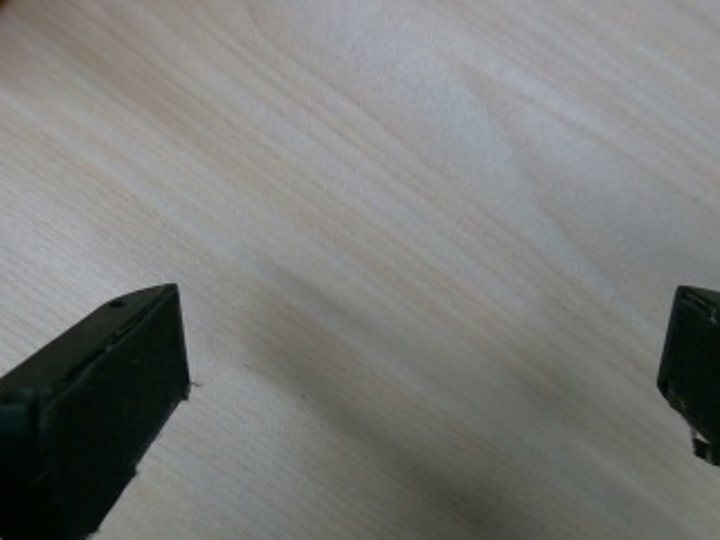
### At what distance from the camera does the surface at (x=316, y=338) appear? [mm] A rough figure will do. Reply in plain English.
It's about 117 millimetres away.

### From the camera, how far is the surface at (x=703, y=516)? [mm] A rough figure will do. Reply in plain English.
About 113 millimetres from the camera.

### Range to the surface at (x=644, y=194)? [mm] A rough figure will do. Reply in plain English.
113 millimetres.

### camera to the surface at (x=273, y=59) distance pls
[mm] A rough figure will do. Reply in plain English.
118 millimetres, roughly.

